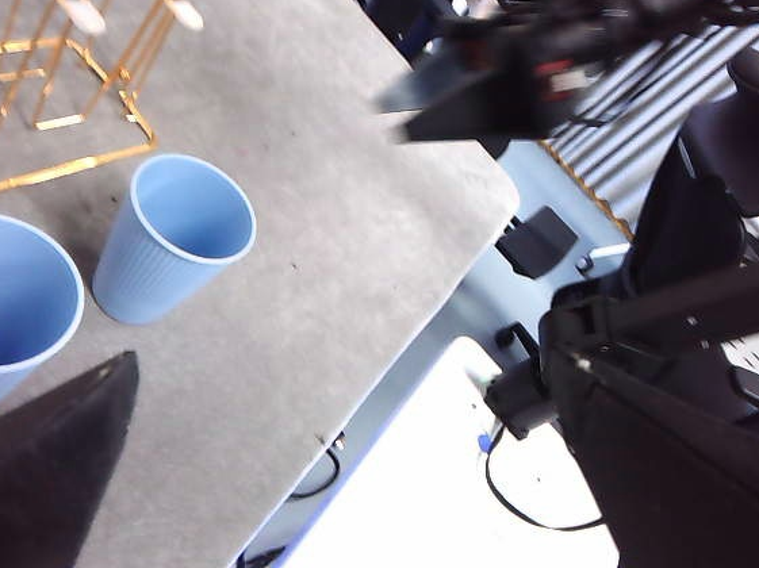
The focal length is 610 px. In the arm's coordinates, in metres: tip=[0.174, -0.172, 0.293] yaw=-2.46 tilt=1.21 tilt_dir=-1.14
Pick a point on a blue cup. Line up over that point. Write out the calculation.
Blue cup: at (183, 226)
Where the gripper would land: below the picture
Error right in the picture ≈ 0.009 m
Error up in the picture ≈ 0.249 m
Picture right, in the arm's axes = (cos(yaw), sin(yaw)) = (cos(-2.46), sin(-2.46)) = (-0.777, -0.630)
Picture up, in the arm's axes = (-sin(yaw), cos(yaw)) = (0.630, -0.777)
Move = error right × picture right + error up × picture up = 0.009 × (-0.777, -0.630) + 0.249 × (0.630, -0.777) = (0.150, -0.199) m
Target = tip + move = (0.174, -0.172) + (0.150, -0.199) = (0.324, -0.371) m
Length of the move = √(0.150² + (-0.199)²) = 0.249 m
Lined up already (within 0.02 m)? 0.249 ≥ 0.02, so no
